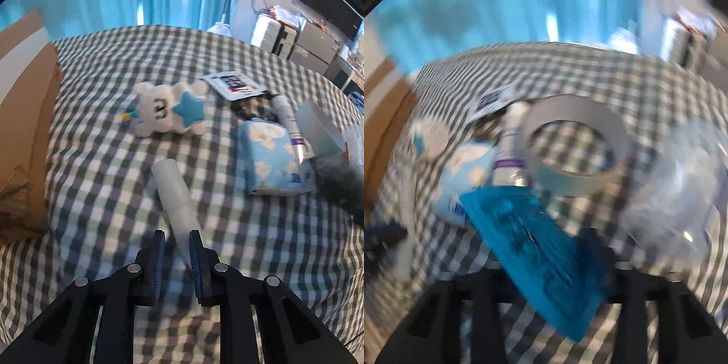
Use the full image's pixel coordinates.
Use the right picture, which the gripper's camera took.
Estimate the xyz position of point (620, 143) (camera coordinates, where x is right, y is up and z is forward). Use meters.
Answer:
(0.060, 0.032, 0.129)

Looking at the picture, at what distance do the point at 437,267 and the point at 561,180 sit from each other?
0.135 metres

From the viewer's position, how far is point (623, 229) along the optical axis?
0.348 ft

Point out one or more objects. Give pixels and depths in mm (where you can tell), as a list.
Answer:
- blue card (537,246)
- tape roll (577,145): 145 mm

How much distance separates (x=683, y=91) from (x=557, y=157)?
0.164 meters

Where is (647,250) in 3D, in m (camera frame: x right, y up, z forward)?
(0.068, -0.047, 0.095)

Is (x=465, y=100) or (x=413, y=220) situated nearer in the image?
(x=413, y=220)

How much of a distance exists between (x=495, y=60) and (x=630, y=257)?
0.322 metres

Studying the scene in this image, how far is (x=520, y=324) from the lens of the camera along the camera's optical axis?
9.1 cm

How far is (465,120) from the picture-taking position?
19.3 centimetres

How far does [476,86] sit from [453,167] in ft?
0.494

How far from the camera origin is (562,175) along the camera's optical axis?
0.101 m

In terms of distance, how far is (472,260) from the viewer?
0.119m

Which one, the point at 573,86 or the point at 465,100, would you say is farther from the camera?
the point at 465,100

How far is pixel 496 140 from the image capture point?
0.536 ft

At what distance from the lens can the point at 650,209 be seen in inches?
3.17

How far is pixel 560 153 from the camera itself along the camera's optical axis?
144mm
